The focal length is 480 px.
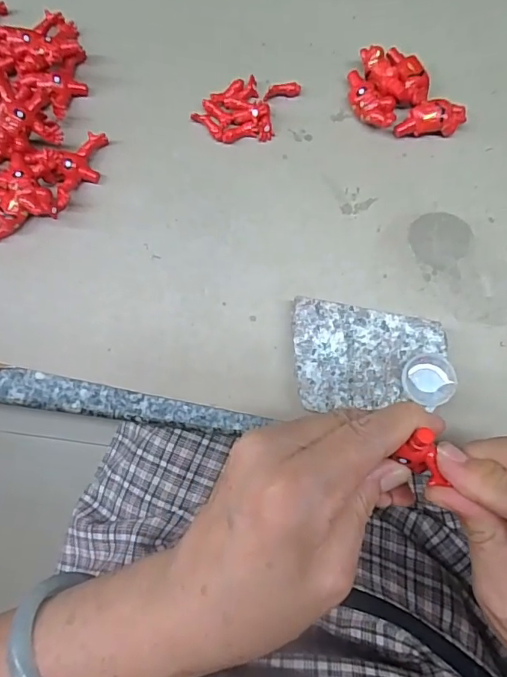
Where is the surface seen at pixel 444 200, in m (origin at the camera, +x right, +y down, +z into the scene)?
(0.112, -0.081, 0.280)

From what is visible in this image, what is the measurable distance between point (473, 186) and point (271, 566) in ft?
0.781

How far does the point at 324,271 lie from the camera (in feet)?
0.919

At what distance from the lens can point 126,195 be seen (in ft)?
0.969

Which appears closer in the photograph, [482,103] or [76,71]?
[482,103]

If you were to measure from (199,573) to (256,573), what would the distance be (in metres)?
0.026

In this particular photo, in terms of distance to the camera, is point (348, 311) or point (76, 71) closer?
point (348, 311)

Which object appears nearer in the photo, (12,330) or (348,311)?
(348,311)

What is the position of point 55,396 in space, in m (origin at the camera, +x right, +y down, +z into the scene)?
(-0.121, 0.036, 0.292)

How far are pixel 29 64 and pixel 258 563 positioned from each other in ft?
1.035

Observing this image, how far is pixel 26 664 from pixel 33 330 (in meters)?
0.171

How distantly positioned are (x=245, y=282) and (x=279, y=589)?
0.168 metres

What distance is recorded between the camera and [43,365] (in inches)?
11.36

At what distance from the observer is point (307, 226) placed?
11.18 inches

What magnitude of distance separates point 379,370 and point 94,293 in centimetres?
17.1

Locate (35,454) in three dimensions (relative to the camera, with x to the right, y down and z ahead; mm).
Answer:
(-599, 317, 1305)

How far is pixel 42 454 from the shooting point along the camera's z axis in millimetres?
1316

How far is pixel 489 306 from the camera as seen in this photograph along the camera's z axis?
0.886 ft

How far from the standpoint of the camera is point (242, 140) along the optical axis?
295 mm

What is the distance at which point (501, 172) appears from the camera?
0.279 meters

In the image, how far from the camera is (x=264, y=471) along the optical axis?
17.0cm

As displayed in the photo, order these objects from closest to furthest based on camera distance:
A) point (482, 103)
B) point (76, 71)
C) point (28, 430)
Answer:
point (482, 103)
point (76, 71)
point (28, 430)

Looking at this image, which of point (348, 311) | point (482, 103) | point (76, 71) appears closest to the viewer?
point (348, 311)
